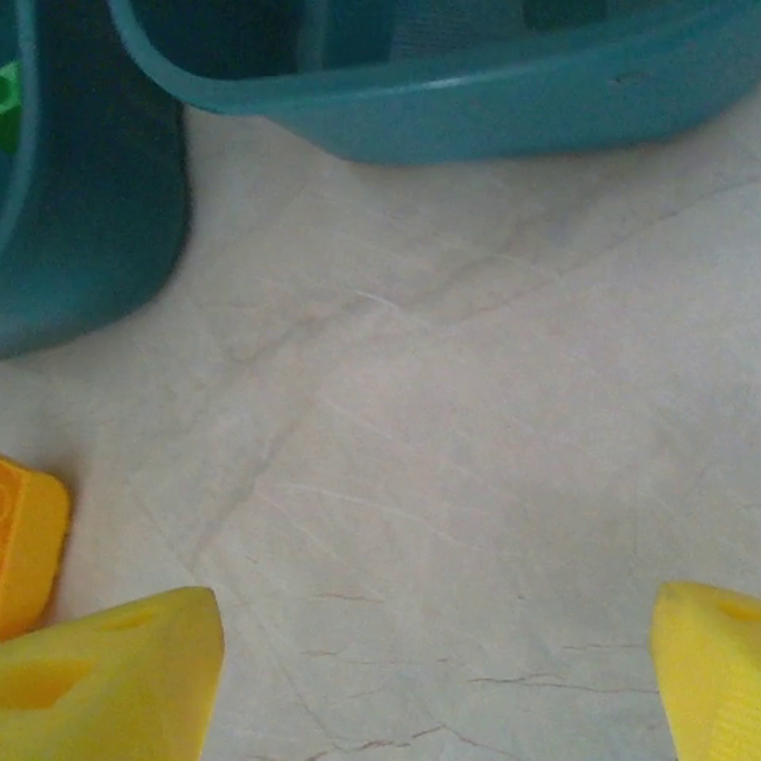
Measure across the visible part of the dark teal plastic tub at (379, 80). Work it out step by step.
True size ≈ 12.9 cm
Opposite edges: (157, 81), (757, 81)
Apparent size = 757 - 157 = 600 px
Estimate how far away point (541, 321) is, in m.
0.164
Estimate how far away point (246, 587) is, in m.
0.196
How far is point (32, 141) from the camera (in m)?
0.152
